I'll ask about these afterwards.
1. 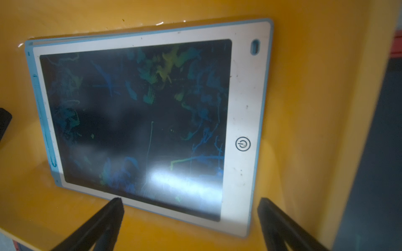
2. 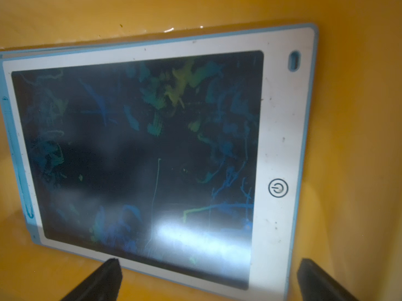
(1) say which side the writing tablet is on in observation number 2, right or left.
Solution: left
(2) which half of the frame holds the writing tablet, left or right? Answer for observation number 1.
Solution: left
